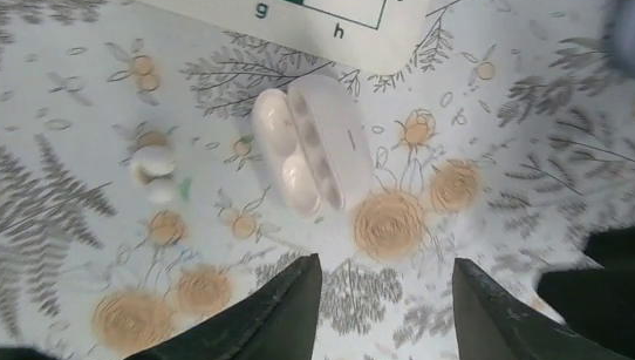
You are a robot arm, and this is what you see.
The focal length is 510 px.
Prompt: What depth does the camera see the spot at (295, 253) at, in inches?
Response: Somewhere near 10.9 inches.

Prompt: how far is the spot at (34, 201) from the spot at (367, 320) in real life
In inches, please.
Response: They're about 7.1 inches apart.

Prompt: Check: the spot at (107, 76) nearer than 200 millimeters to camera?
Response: no

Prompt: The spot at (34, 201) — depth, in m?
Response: Around 0.264 meters.

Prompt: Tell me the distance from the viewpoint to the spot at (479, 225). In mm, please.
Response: Roughly 279 millimeters.

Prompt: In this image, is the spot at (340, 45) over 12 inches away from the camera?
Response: no

